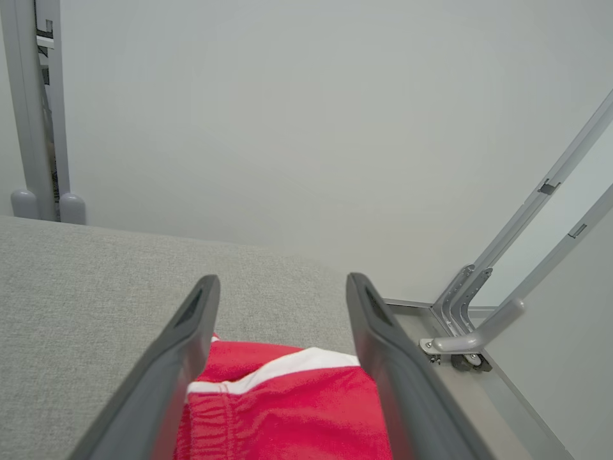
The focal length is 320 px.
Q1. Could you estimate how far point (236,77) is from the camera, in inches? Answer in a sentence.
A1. Looking through the camera, point (236,77) is about 20 in away.

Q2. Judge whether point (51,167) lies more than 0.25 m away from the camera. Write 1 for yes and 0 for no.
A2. 1

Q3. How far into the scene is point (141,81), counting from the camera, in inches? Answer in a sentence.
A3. The camera sees point (141,81) at a depth of 18 in.

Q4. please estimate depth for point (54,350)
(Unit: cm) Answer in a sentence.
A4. Relative to the camera, point (54,350) sits at a depth of 18 cm.

